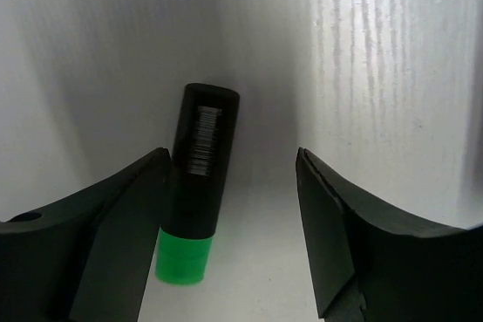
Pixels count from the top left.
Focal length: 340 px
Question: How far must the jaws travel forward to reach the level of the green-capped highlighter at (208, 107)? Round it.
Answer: 1 cm

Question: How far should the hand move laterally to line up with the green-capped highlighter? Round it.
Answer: 1 cm left

